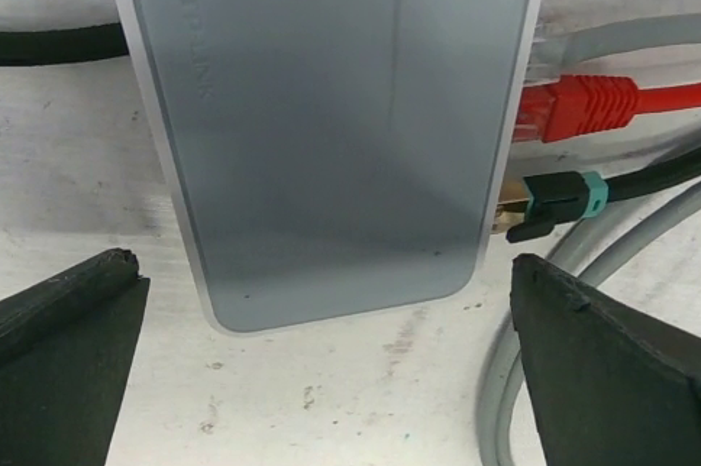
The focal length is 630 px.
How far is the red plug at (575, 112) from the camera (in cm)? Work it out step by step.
Actual size ≈ 1.3 cm
Edge pixels: (575, 75), (575, 135)
Size in pixels = 135 − 75 = 60 px
Depth = focal length × actual size ÷ size in pixels = 630 × 1.3 ÷ 60 = 13.7 cm
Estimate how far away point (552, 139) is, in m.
0.14
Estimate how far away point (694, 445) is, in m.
0.07
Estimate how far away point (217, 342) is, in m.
0.19
